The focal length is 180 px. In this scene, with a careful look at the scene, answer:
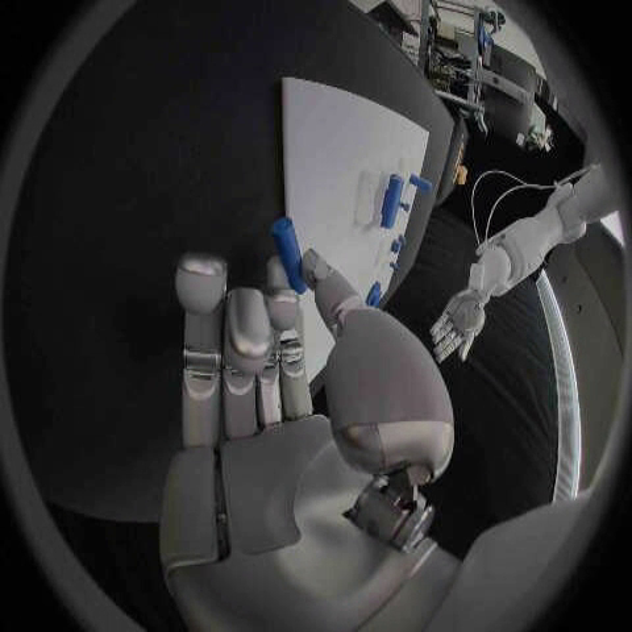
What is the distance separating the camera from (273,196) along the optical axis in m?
0.122

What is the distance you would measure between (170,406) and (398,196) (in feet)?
1.087

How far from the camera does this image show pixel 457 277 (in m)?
1.319

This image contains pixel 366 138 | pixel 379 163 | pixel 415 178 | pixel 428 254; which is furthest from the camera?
pixel 428 254

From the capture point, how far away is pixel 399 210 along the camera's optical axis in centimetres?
30.1

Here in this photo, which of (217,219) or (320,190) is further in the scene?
(320,190)

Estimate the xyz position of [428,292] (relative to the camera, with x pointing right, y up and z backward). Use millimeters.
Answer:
(923, 139, -1200)

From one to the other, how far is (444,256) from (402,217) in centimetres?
166.6

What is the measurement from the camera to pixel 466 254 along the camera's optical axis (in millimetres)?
1536

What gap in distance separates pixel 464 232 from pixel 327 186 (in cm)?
285.2

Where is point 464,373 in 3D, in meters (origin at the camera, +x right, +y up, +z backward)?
(0.979, -0.297, -0.853)

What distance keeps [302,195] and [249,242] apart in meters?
0.055

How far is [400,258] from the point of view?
1.685ft

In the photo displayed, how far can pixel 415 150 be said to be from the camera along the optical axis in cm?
24.2

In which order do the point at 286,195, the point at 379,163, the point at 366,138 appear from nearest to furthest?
the point at 286,195 → the point at 366,138 → the point at 379,163

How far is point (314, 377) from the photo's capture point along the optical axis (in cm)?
37.9

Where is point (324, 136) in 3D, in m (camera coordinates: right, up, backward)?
(0.012, 0.120, -0.119)

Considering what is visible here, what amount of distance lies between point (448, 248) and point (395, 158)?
1990 millimetres

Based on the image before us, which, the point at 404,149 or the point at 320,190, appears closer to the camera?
the point at 320,190

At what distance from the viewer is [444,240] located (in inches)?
64.86

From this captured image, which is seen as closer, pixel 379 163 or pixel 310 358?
pixel 379 163

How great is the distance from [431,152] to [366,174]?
1.132ft

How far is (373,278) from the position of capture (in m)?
0.371
